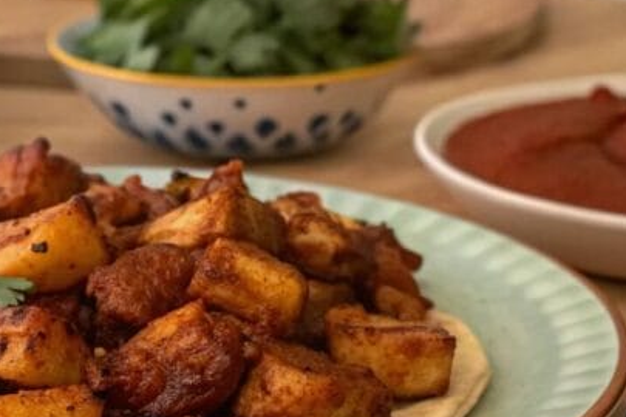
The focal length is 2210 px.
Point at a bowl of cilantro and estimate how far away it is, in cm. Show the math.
Position in the image: (243, 54)
Endpoints: (62, 68), (410, 45)
Size in the image = √((410 − 62)² + (68 − 45)²) = 349 px
Actual size ≈ 12.8 cm
Distance from the camera = focal length × actual size / size in the image = 2210 × 12.8 / 349 = 81.1 cm
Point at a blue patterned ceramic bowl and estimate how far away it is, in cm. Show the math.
Position in the image: (229, 104)
Endpoints: (68, 76), (373, 116)
Size in the image = √((373 − 68)² + (116 − 76)²) = 308 px
Actual size ≈ 11.2 cm
Distance from the camera = focal length × actual size / size in the image = 2210 × 11.2 / 308 = 80.4 cm
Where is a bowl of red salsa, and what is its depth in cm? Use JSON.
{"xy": [603, 166], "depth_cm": 72.7}
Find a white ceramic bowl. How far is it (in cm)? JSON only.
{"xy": [575, 221], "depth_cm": 68.6}
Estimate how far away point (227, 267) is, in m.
0.60
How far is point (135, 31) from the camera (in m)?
0.81
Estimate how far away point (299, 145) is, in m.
0.82
